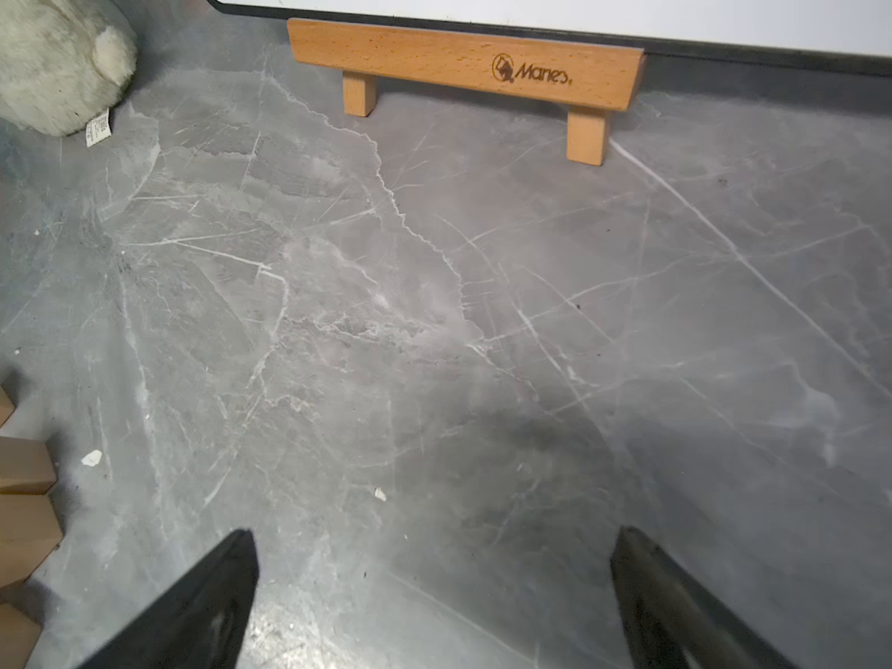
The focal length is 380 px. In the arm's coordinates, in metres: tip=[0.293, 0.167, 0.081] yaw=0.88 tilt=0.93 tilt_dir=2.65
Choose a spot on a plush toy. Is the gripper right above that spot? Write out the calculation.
Plush toy: pixel (43, 58)
Where the gripper would land: (469, 543)
Gap right in the picture ≈ -0.305 m
Gap up in the picture ≈ 0.306 m
Picture right, in the arm's axes = (cos(yaw), sin(yaw)) = (cos(0.88), sin(0.88)) = (0.637, 0.771)
Picture up, in the arm's axes = (-sin(yaw), cos(yaw)) = (-0.771, 0.637)
Move = gap right * picture right + gap up * picture up = -0.305 * (0.637, 0.771) + 0.306 * (-0.771, 0.637) = (-0.430, -0.040) m
New position = tip + move = (0.293, 0.167) + (-0.430, -0.040) = (-0.137, 0.127) m
Distance to move = sqrt((-0.430)^2 + (-0.040)^2) = 0.432 m
Lined up (within 0.02 m)? 0.432 >= 0.02, so no
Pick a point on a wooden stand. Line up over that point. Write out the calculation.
Wooden stand: pixel (586, 77)
Where the gripper would land: (469, 543)
Gap right in the picture ≈ 0.065 m
Gap up in the picture ≈ 0.164 m
Picture right, in the arm's axes = (cos(yaw), sin(yaw)) = (cos(0.88), sin(0.88)) = (0.637, 0.771)
Picture up, in the arm's axes = (-sin(yaw), cos(yaw)) = (-0.771, 0.637)
Move = gap right * picture right + gap up * picture up = 0.065 * (0.637, 0.771) + 0.164 * (-0.771, 0.637) = (-0.085, 0.155) m
New position = tip + move = (0.293, 0.167) + (-0.085, 0.155) = (0.208, 0.322) m
Distance to move = sqrt((-0.085)^2 + 0.155^2) = 0.177 m
Lined up already (within 0.02 m)? 0.177 >= 0.02, so no
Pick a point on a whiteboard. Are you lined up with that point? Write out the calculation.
Whiteboard: pixel (730, 27)
Where the gripper would land: (469, 543)
Gap right in the picture ≈ 0.117 m
Gap up in the picture ≈ 0.167 m
Picture right, in the arm's axes = (cos(yaw), sin(yaw)) = (cos(0.88), sin(0.88)) = (0.637, 0.771)
Picture up, in the arm's axes = (-sin(yaw), cos(yaw)) = (-0.771, 0.637)
Move = gap right * picture right + gap up * picture up = 0.117 * (0.637, 0.771) + 0.167 * (-0.771, 0.637) = (-0.054, 0.197) m
New position = tip + move = (0.293, 0.167) + (-0.054, 0.197) = (0.239, 0.364) m
Distance to move = sqrt((-0.054)^2 + 0.197^2) = 0.204 m
Lined up (within 0.02 m)? 0.204 >= 0.02, so no
